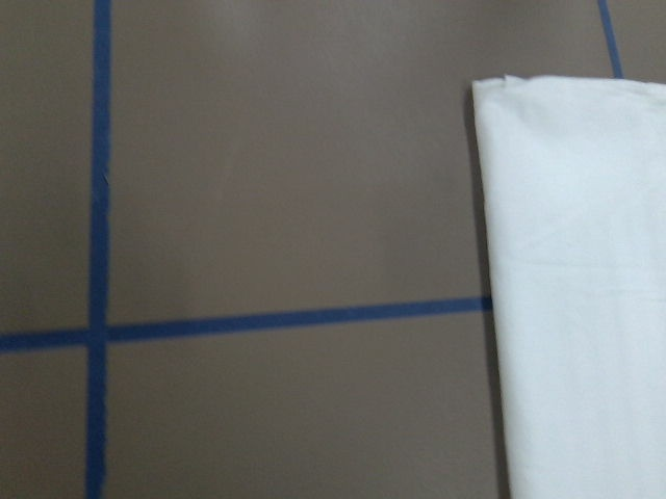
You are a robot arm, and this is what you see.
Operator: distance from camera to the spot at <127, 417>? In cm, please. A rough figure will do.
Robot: 25
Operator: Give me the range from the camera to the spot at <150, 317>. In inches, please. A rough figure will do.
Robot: 10
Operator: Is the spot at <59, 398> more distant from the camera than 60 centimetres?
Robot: no
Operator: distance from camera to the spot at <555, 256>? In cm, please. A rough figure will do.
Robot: 34
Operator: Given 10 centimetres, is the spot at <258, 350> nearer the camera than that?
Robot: no
